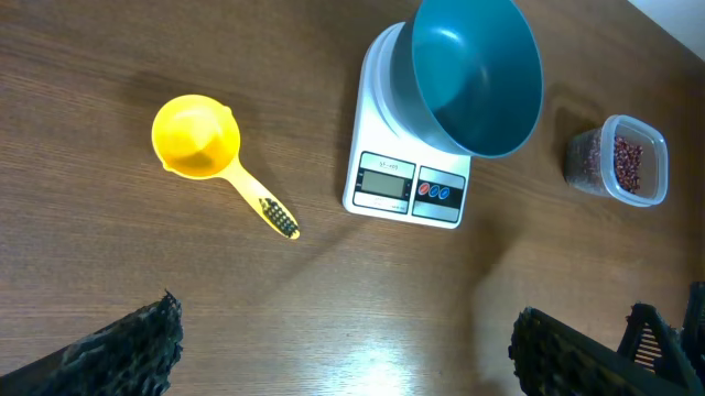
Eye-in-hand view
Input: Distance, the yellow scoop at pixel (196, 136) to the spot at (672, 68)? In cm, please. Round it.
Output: The actual distance between the yellow scoop at pixel (196, 136) and the spot at (672, 68) is close to 94 cm.
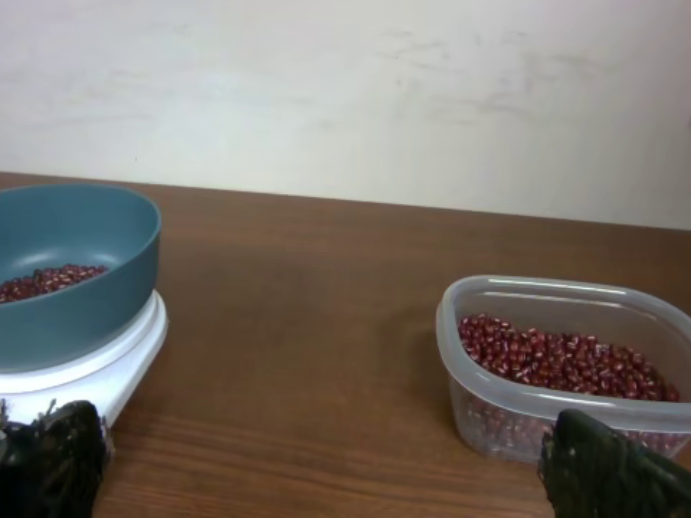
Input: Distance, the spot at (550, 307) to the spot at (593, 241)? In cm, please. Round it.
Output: The actual distance between the spot at (550, 307) and the spot at (593, 241) is close to 28 cm.
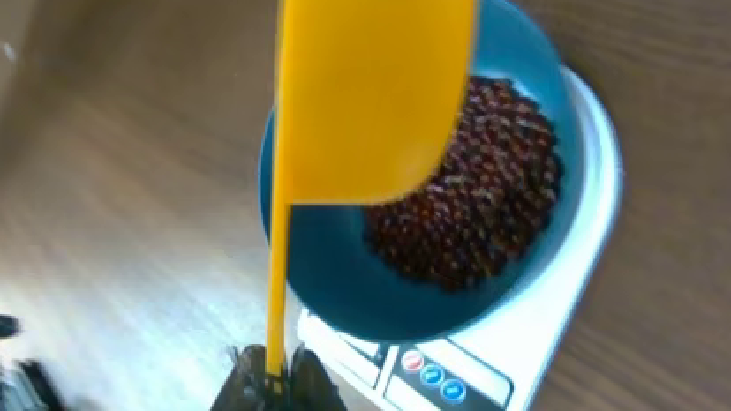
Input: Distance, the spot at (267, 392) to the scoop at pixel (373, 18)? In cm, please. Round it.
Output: The actual distance between the spot at (267, 392) and the scoop at pixel (373, 18) is close to 6 cm.
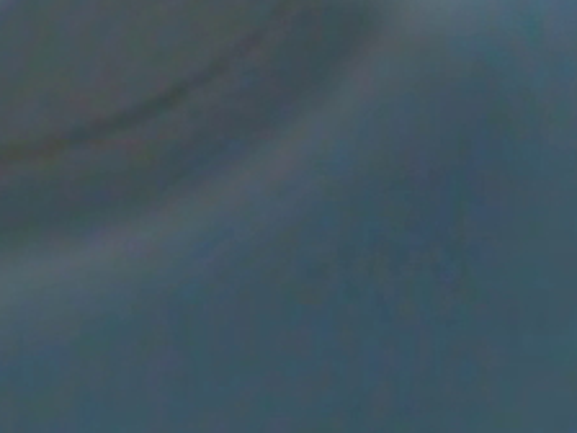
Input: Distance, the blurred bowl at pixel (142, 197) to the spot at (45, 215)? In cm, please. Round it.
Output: The actual distance between the blurred bowl at pixel (142, 197) and the spot at (45, 215) is close to 1 cm.
